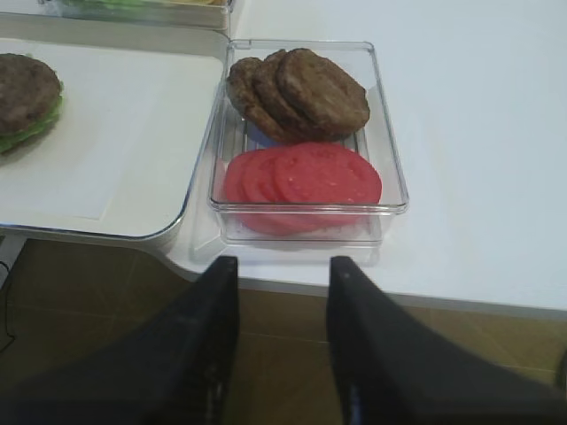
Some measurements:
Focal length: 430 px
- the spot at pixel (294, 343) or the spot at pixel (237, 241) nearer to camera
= spot at pixel (237, 241)
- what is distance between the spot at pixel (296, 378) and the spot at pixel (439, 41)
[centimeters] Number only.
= 82
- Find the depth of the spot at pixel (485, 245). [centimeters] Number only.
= 33
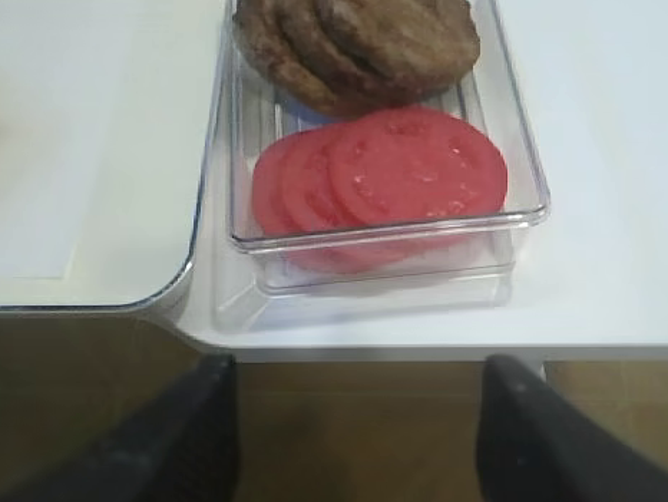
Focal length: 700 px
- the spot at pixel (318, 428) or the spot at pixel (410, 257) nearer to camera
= spot at pixel (410, 257)
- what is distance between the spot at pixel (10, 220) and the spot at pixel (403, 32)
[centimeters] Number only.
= 21
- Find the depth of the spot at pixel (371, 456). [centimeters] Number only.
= 108
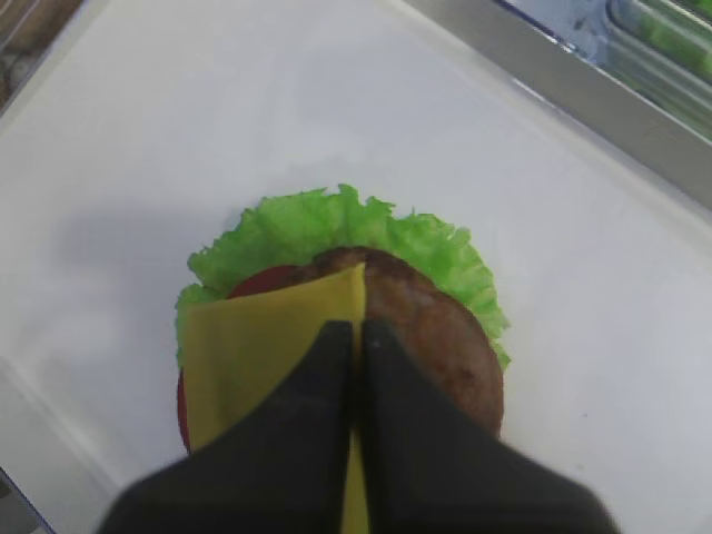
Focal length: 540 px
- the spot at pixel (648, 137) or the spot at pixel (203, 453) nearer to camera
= spot at pixel (203, 453)
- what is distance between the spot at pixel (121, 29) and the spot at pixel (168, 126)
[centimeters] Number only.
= 5
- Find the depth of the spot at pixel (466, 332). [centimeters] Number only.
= 17
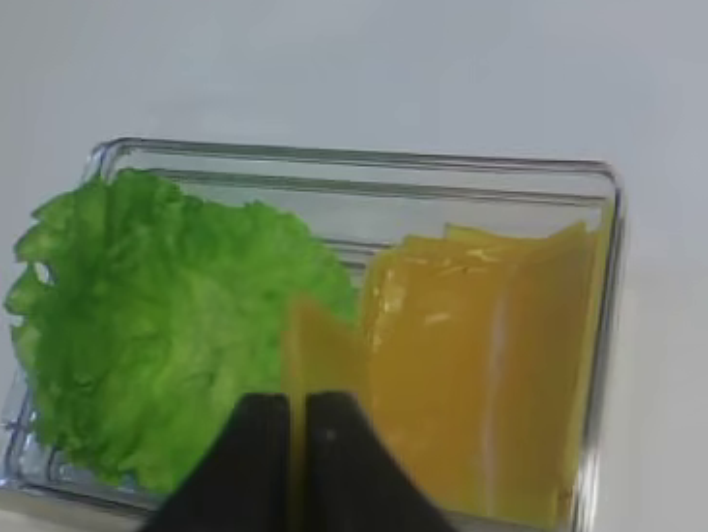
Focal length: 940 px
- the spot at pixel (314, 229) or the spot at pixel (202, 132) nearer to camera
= spot at pixel (314, 229)
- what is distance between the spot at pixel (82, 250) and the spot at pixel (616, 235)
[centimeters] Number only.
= 18
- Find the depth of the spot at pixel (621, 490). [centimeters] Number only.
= 33
